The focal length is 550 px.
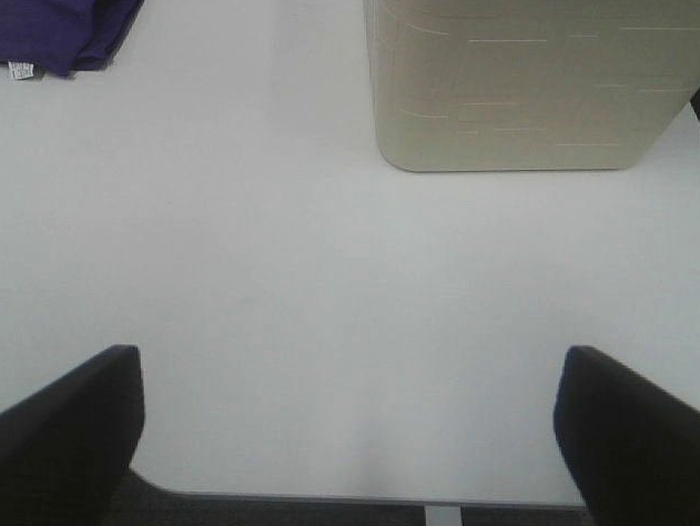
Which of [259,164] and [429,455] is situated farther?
[259,164]

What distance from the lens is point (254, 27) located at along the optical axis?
0.51 m

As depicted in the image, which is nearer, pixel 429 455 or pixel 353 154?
pixel 429 455

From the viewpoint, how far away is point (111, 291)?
370 millimetres

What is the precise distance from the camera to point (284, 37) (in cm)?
50.7

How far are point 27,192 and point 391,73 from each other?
279mm

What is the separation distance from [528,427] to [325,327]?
0.13m

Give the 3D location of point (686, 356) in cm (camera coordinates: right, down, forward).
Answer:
(21.0, 5.8, 35.2)

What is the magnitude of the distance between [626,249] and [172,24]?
1.424ft

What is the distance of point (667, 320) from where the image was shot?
1.197 ft

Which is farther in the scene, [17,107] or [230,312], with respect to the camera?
[17,107]

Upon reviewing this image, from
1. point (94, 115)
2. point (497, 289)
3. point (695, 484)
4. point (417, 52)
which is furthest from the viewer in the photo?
point (94, 115)

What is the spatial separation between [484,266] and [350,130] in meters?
0.16

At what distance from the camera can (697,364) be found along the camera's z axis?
350mm

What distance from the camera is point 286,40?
504mm

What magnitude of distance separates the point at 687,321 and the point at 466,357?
14.9cm

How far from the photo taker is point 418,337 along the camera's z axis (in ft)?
1.17

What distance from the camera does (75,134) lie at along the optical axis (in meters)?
0.44

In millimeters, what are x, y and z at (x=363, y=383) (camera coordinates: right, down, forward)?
(8, 73, 339)

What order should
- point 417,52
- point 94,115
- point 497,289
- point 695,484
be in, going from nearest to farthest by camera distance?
1. point 695,484
2. point 417,52
3. point 497,289
4. point 94,115

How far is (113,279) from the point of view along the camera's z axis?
375 millimetres

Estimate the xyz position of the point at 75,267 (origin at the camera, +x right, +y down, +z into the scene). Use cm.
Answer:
(-18.5, 0.3, 37.9)

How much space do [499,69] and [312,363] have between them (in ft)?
0.69
